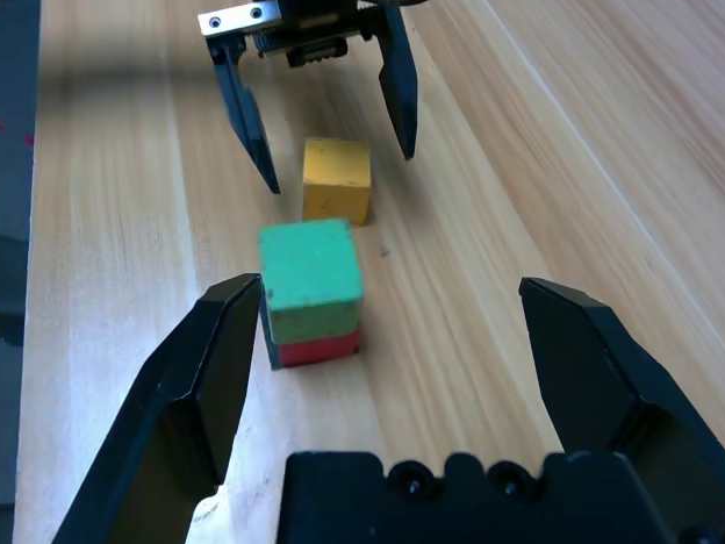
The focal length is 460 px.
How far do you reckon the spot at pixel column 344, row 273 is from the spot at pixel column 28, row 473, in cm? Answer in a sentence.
From the spot at pixel column 344, row 273 to the spot at pixel column 28, row 473 it is 16.8 cm.
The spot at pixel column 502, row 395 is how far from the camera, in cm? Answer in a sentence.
The z-distance from the camera to the spot at pixel column 502, row 395 is 24.7 cm.
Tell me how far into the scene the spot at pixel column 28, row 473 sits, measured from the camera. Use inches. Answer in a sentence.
The spot at pixel column 28, row 473 is at a depth of 7.9 in.
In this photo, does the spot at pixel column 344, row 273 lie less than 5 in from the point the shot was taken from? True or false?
false
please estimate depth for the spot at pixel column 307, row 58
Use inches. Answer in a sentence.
Seen from the camera, the spot at pixel column 307, row 58 lies at a depth of 10.7 in.
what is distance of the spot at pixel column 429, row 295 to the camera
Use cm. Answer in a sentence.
The spot at pixel column 429, row 295 lies at roughly 27.4 cm from the camera.
